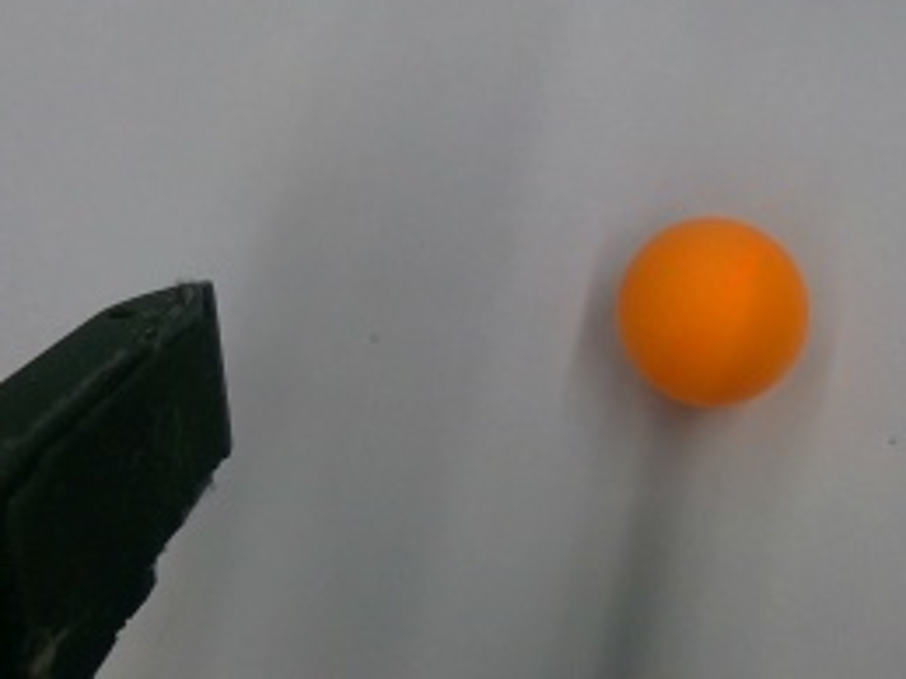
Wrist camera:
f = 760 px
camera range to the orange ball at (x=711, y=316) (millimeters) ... 149
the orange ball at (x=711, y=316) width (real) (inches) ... 1.5
